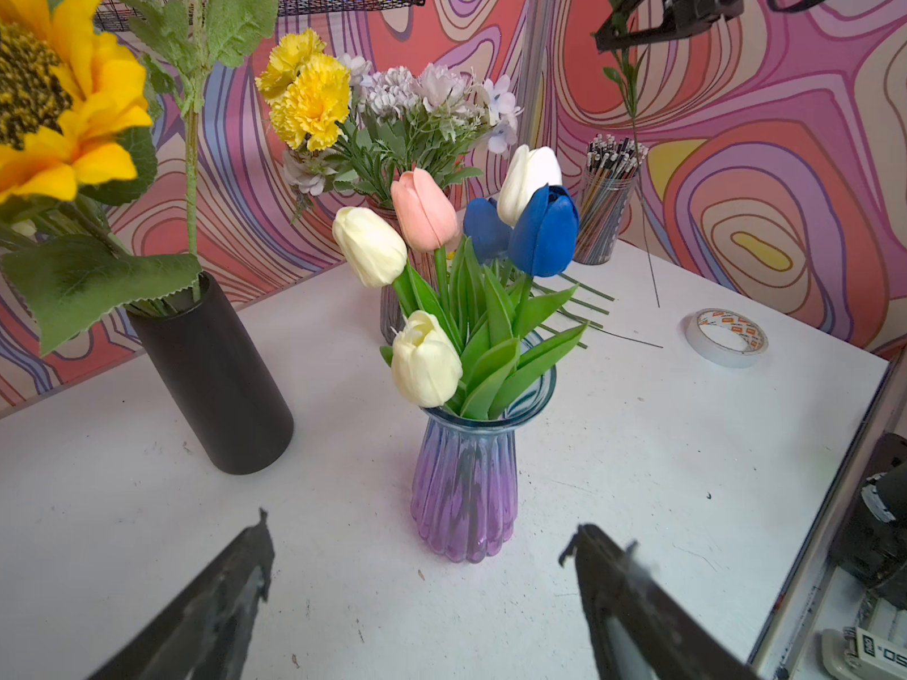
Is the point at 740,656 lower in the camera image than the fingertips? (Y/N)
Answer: Y
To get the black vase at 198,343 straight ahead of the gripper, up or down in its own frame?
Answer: down
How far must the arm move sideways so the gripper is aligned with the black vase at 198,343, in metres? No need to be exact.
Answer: 0.19 m left
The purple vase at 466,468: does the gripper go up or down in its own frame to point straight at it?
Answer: down
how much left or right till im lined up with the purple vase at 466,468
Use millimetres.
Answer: 36 mm right
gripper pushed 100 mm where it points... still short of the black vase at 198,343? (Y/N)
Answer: Y
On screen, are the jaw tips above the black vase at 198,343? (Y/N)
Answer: N
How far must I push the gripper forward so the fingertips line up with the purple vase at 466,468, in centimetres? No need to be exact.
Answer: 14 cm
